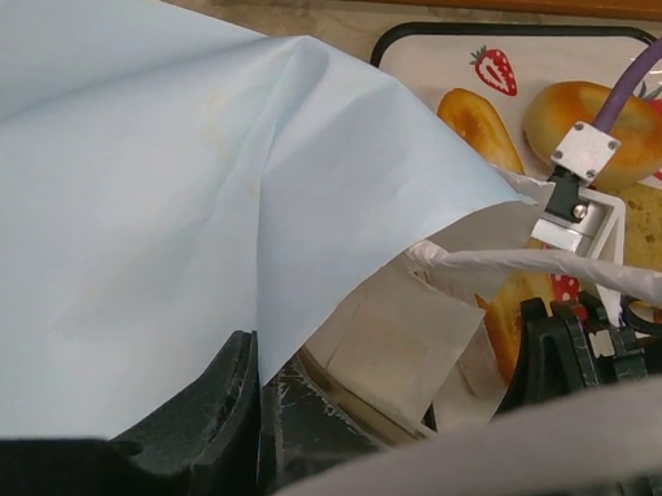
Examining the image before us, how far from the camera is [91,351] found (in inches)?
9.98

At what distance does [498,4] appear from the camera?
1.414 ft

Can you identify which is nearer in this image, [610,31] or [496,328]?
[496,328]

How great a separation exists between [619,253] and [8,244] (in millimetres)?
275

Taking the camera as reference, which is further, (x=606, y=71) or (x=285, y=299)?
(x=606, y=71)

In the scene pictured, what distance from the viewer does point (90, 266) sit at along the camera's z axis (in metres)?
0.259

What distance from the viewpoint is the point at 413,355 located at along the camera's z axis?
246 mm

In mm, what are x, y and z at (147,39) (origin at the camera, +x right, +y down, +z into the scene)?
(-103, -117, 305)

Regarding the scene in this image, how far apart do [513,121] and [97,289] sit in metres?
0.318

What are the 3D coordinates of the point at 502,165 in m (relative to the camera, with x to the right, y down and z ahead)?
(0.106, -0.052, 0.356)

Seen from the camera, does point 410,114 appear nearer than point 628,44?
Yes

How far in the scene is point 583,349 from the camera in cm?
20.5

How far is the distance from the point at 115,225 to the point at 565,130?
0.290 m

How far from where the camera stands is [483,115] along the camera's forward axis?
1.185 feet

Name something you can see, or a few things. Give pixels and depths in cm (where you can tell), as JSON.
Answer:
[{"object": "light blue paper gift bag", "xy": [33, 218], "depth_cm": 26.4}, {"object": "strawberry-print white tray", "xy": [536, 56], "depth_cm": 43.8}, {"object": "thin white cord handle", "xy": [514, 259]}]

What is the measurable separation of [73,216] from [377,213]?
18.3 centimetres

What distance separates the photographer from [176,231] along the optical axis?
26.3 centimetres

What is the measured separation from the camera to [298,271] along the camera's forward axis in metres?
0.140
